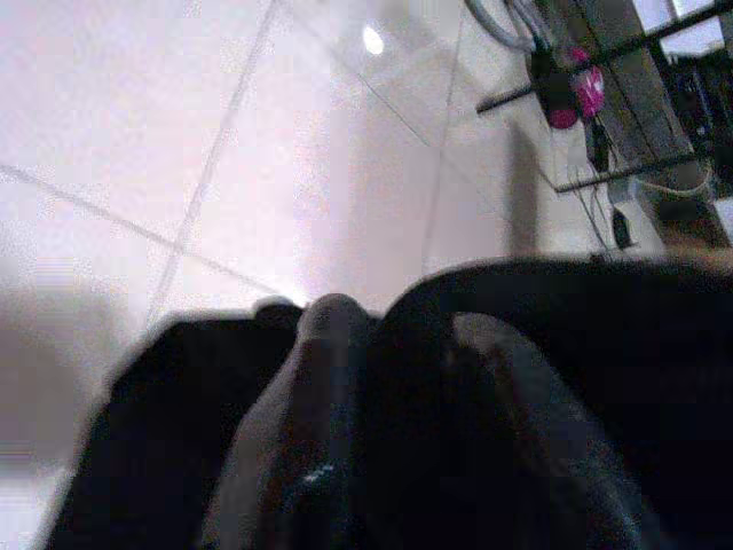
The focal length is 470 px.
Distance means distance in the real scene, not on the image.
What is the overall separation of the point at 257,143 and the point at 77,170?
29.0 cm

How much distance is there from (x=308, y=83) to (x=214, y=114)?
231 mm

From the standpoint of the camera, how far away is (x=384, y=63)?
1.073m

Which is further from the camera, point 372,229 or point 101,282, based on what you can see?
point 372,229

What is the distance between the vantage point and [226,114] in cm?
74.8

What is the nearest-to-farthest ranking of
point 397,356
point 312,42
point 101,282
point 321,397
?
point 321,397, point 397,356, point 101,282, point 312,42

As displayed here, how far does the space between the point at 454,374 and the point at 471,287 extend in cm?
3.5

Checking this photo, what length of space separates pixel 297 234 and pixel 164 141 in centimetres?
26.3

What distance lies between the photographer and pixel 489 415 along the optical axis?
0.221 feet

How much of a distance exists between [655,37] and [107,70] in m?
1.114

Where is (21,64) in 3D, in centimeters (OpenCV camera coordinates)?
(-41.5, -24.9, 54.2)

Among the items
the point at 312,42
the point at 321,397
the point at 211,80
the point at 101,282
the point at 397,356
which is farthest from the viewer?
the point at 312,42

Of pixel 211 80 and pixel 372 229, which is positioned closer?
pixel 211 80

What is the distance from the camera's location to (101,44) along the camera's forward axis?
61.0 centimetres

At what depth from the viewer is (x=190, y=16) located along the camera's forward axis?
2.343 feet

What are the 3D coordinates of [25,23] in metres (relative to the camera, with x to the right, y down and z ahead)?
(-0.413, -0.301, 0.549)

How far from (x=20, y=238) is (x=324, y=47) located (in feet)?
2.157

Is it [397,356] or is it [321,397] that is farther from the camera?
[397,356]

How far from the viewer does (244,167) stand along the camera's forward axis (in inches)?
30.07

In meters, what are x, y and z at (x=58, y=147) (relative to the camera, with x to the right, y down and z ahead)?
(-0.384, -0.157, 0.563)

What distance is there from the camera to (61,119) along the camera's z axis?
22.36 inches

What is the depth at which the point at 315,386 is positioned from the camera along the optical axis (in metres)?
0.065

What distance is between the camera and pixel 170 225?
65.8 centimetres
